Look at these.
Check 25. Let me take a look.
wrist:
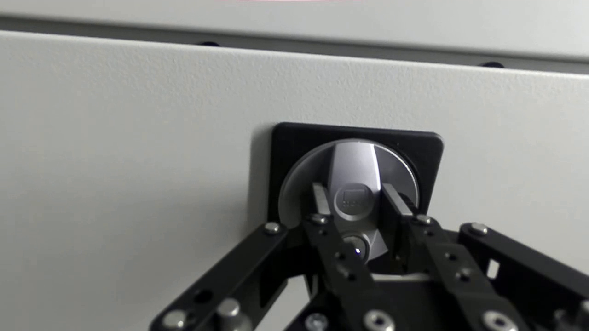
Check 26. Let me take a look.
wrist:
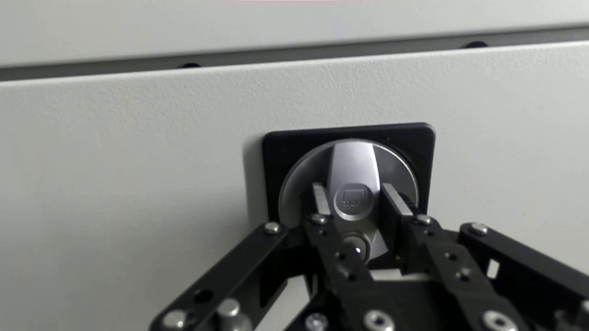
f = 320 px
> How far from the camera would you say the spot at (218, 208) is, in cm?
17.0
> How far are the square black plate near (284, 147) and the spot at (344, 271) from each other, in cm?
7.9
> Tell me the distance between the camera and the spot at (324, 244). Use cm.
10.5
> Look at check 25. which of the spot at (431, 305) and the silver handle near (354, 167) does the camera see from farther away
silver handle near (354, 167)
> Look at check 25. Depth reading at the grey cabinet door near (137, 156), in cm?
15.9
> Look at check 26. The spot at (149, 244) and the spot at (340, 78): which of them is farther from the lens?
spot at (149, 244)
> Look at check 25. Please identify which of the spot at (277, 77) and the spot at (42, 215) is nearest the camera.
spot at (277, 77)
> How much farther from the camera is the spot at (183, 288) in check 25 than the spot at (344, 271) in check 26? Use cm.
9.9
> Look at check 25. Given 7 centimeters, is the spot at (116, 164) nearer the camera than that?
No
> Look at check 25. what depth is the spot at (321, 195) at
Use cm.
14.5
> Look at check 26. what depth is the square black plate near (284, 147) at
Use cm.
15.5
